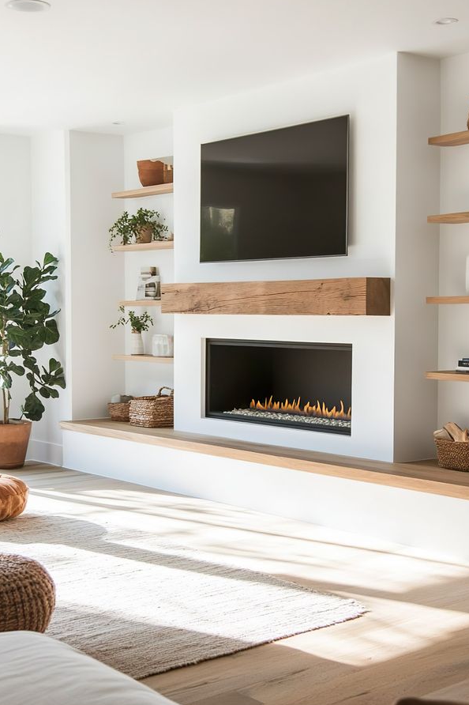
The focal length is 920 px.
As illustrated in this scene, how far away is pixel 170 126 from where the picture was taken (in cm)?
696

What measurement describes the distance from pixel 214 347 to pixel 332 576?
2496 millimetres

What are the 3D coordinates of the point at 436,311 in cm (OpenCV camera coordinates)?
(113, -23, 514)

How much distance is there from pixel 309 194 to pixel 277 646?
293cm

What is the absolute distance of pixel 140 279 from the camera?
7.28 metres

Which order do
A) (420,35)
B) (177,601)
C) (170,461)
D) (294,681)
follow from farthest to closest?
(170,461), (420,35), (177,601), (294,681)

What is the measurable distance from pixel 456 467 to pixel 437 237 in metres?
1.29

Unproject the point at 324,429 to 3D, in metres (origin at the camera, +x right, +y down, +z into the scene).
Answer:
(0.54, 0.46, 5.51)

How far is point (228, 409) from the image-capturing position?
20.7 ft

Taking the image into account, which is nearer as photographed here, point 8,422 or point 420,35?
point 420,35

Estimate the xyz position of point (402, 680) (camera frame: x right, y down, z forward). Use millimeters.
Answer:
(529, 1034, 2908)

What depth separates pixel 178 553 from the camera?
4442mm

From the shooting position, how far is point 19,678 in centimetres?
177

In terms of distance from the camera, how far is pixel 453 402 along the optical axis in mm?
5094

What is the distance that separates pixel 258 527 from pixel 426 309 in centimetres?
151

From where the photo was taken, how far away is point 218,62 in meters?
5.12

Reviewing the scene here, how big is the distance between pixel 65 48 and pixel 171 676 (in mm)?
3308

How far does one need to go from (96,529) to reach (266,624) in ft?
5.70

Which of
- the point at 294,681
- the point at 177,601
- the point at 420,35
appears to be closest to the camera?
the point at 294,681

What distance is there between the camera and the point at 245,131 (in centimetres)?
587

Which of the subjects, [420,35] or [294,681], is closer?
[294,681]

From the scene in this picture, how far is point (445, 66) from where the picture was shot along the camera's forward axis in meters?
5.07

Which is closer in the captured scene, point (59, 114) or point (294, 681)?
point (294, 681)
